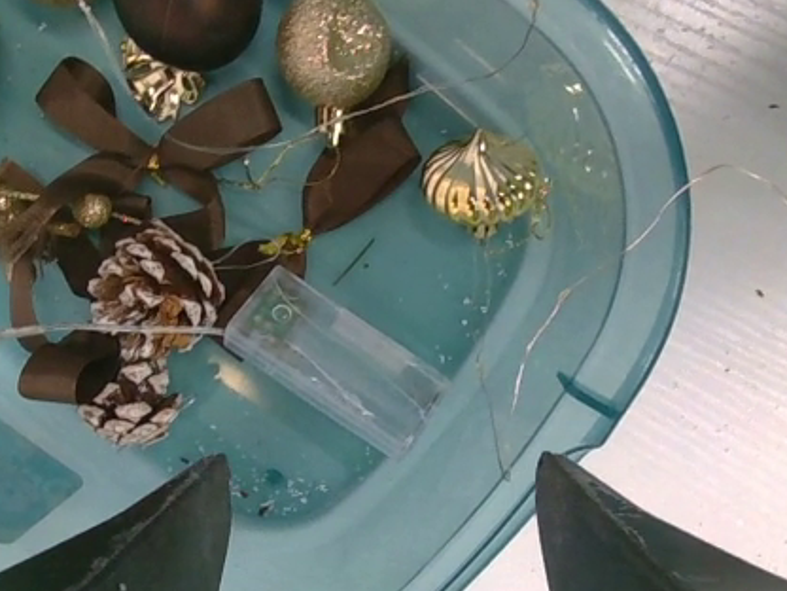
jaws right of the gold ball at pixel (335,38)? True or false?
true
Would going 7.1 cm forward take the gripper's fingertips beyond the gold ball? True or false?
false
